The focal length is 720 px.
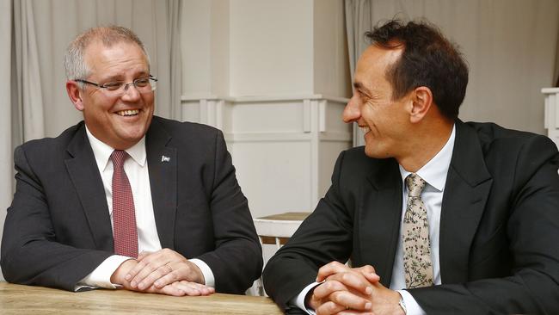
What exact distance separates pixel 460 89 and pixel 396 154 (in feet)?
0.83

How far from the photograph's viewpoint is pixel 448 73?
1.97m

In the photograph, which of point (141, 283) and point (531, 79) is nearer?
point (141, 283)

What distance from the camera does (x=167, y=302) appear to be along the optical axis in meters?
1.72

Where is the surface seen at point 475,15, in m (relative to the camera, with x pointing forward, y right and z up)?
(6.18, 1.69, 1.23)

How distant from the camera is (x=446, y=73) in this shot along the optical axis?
1969 millimetres

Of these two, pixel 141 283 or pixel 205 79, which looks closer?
pixel 141 283

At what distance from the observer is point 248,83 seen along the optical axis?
587 cm

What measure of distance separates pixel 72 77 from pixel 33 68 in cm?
198

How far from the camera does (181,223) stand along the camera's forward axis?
94.3 inches

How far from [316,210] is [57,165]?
0.89m

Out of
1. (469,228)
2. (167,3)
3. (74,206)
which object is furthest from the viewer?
(167,3)

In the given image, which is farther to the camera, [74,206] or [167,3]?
[167,3]

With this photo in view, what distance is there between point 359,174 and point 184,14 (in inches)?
155

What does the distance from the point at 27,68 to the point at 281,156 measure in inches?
87.5

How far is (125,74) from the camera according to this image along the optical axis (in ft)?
7.72

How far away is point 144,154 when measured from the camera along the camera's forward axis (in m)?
2.47

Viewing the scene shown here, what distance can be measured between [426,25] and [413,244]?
2.05ft

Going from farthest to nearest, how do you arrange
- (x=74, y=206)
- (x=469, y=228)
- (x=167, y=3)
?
(x=167, y=3), (x=74, y=206), (x=469, y=228)

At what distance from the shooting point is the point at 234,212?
2439mm

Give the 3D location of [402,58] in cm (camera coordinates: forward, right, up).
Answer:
(195, 33, 27)

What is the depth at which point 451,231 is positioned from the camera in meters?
1.87

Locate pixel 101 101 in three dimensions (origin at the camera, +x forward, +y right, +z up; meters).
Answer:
(2.38, -0.59, 0.18)
